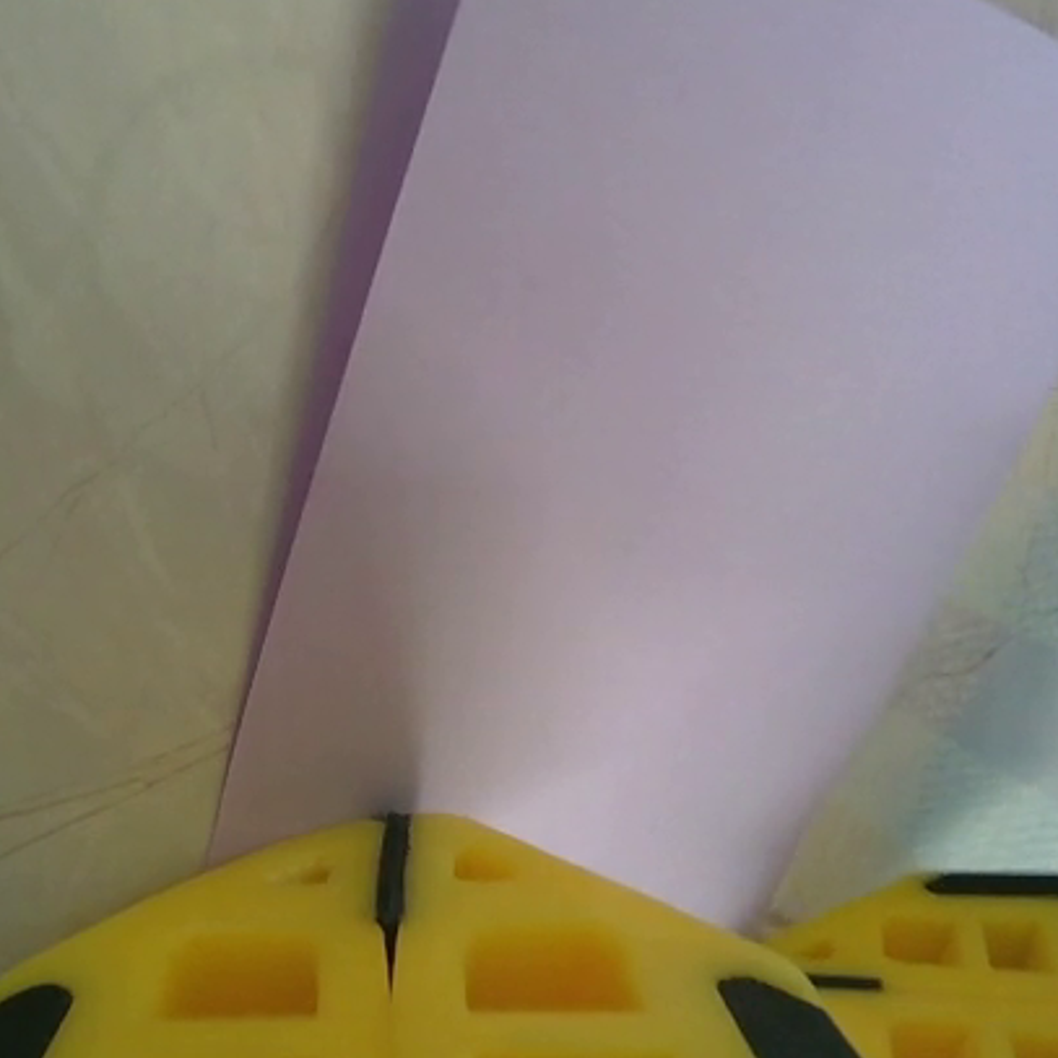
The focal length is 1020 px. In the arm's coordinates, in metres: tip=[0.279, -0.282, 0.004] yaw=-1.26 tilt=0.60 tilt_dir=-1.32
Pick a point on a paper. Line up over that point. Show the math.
Paper: pixel (765, 222)
Where the gripper would land: (386, 870)
Gap right in the image ≈ 0.036 m
Gap up in the image ≈ 0.054 m
Image right, in the arm's axes = (cos(yaw), sin(yaw)) = (cos(-1.26), sin(-1.26)) = (0.306, -0.952)
Image up, in the arm's axes = (-sin(yaw), cos(yaw)) = (0.952, 0.306)
Move = gap right · image right + gap up · image up = 0.036 · (0.306, -0.952) + 0.054 · (0.952, 0.306) = (0.062, -0.018) m
Goal = tip + move = (0.279, -0.282) + (0.062, -0.018) = (0.341, -0.300) m
Distance to move = √(0.062² + (-0.018)²) = 0.065 m
Lined up before the move (within 0.02 m)? 0.065 ≥ 0.02, so no
